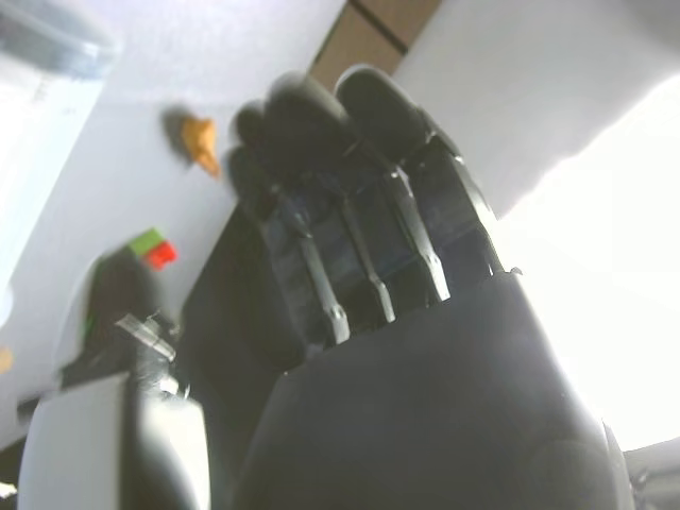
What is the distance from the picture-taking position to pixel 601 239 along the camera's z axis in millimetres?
493

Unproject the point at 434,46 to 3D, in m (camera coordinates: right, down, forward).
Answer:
(0.089, -0.285, 0.442)

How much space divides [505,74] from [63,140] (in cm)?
45.2

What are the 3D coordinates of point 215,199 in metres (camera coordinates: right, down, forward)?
(-0.186, -0.090, 0.440)

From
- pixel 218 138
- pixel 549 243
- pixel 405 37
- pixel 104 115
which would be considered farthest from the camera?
pixel 405 37

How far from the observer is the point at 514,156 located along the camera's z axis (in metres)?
0.474

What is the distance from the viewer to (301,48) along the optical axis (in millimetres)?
354

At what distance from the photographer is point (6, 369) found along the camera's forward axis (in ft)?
1.235

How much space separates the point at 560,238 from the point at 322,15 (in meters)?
0.424

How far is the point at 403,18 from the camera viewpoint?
1.024 metres

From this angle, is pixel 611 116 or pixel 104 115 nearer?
pixel 104 115

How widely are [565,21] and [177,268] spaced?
570 mm

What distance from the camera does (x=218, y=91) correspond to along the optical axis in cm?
31.3

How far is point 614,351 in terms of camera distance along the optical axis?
23.12 inches

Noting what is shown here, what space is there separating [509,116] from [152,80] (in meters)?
0.399

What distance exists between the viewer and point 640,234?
0.469m

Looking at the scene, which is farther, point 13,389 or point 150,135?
point 13,389

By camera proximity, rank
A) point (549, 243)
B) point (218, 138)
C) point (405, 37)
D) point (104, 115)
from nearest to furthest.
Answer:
point (104, 115), point (218, 138), point (549, 243), point (405, 37)

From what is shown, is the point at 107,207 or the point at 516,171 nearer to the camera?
the point at 107,207

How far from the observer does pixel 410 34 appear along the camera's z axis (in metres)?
1.024

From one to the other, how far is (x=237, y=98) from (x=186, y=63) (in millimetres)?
72

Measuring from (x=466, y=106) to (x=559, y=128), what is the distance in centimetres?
11.8

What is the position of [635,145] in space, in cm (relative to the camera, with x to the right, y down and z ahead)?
(32.5, -15.1, 41.3)
